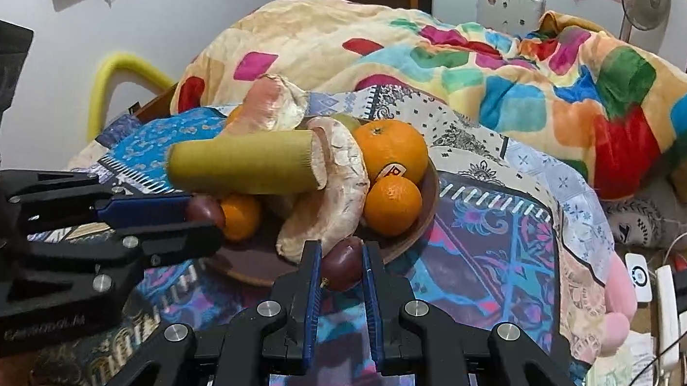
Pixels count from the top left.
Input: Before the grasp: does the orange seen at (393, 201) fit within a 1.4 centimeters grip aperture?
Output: no
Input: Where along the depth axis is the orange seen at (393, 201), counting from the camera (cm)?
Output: 17.0 centimeters
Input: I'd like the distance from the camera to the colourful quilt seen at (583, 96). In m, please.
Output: 0.400 meters
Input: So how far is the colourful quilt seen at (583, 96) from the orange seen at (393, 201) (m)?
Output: 0.505 meters
